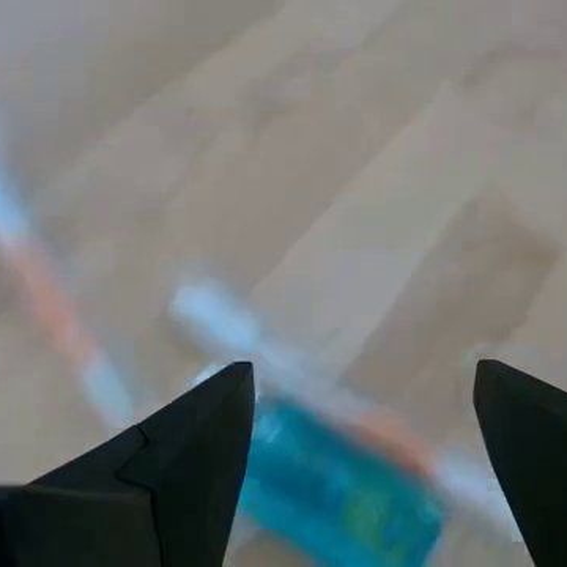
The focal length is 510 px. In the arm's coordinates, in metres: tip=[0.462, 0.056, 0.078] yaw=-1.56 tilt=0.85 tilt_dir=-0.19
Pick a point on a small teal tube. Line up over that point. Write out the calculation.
Small teal tube: at (326, 479)
Going straight down, the gripper lands at: (293, 446)
Offset right in the picture ≈ 0.012 m
Offset up in the picture ≈ -0.010 m
Picture right, in the arm's axes = (cos(yaw), sin(yaw)) = (cos(-1.56), sin(-1.56)) = (0.011, -1.000)
Picture up, in the arm's axes = (-sin(yaw), cos(yaw)) = (1.000, 0.011)
Move = offset right × picture right + offset up × picture up = 0.012 × (0.011, -1.000) + (-0.010) × (1.000, 0.011) = (-0.010, -0.012) m
Target = tip + move = (0.462, 0.056) + (-0.010, -0.012) = (0.452, 0.044) m
Distance to move = √((-0.010)² + (-0.012)²) = 0.016 m
Lined up to begin with (within 0.02 m)? 0.016 < 0.02, so yes
